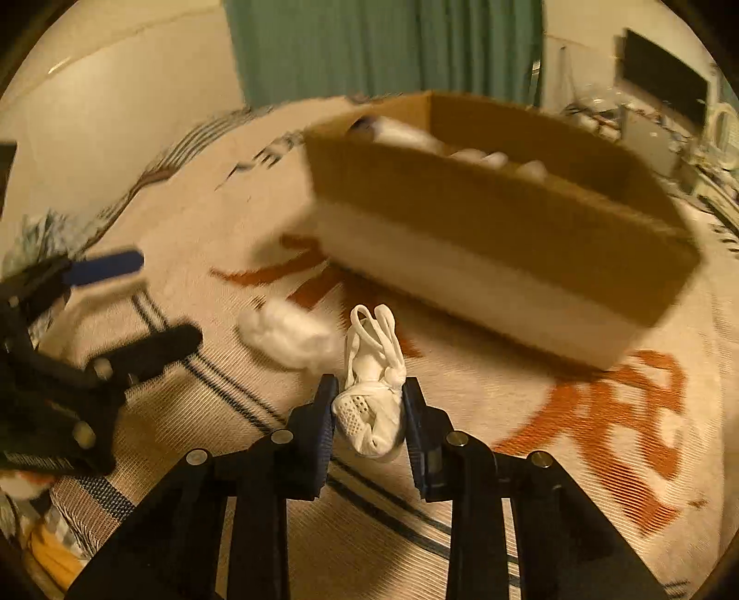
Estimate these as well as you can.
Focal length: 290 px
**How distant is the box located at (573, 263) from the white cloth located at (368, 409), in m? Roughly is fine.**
0.10 m.

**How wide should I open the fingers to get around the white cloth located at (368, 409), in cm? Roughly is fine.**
2 cm.

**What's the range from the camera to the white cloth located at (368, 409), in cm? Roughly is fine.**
10 cm.

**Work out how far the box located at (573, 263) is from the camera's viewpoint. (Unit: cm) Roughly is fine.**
10 cm.

